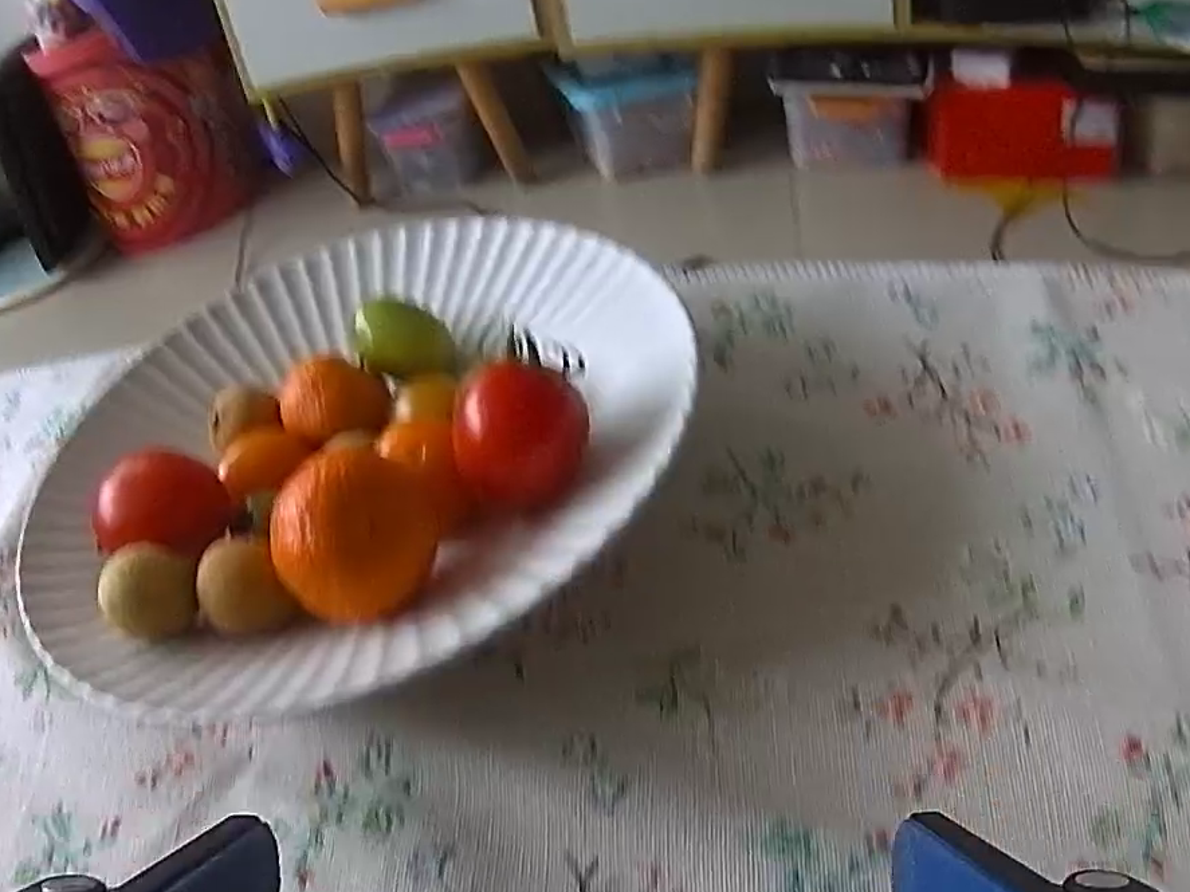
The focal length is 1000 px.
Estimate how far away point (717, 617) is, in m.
0.262
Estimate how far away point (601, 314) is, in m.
0.294
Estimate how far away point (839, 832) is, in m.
0.213
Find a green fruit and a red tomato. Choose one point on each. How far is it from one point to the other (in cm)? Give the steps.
Green fruit: pixel (395, 337), depth ≈ 30.2 cm
Red tomato: pixel (522, 428), depth ≈ 23.8 cm
Gap across the image ≈ 6.0 cm
Depth gap = 30.2 - 23.8 = 6.4 cm
Distance = √(gap across the image² + depth gap²) = √(6.0² + 6.4²) = 8.8 cm
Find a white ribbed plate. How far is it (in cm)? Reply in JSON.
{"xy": [574, 289], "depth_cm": 30.6}
